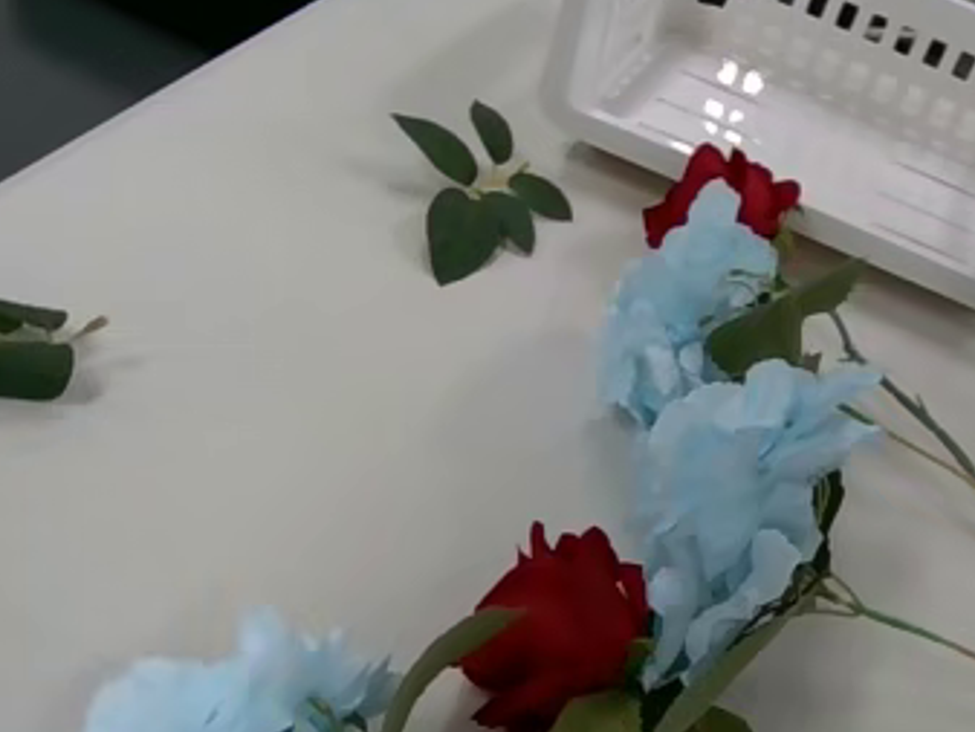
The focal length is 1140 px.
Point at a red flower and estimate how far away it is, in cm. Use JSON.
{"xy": [580, 617], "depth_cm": 41.6}
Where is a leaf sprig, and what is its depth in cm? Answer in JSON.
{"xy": [475, 218], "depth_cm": 66.1}
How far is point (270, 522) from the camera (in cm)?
48.0
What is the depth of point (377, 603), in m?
0.467
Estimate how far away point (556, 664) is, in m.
0.409
